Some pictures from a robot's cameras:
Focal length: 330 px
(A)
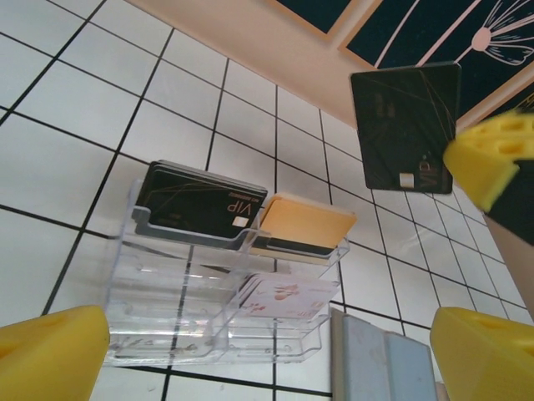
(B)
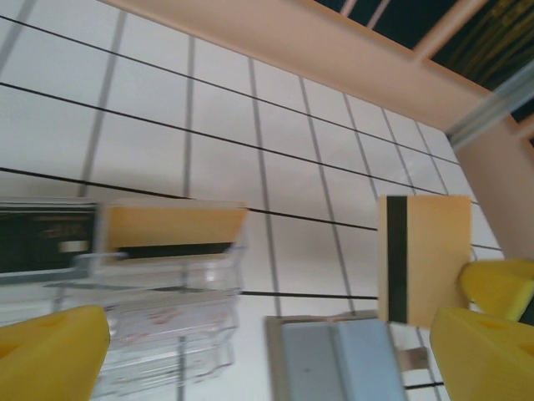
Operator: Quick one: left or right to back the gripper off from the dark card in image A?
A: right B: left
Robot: B: left
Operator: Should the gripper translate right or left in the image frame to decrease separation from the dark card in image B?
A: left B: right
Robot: A: left
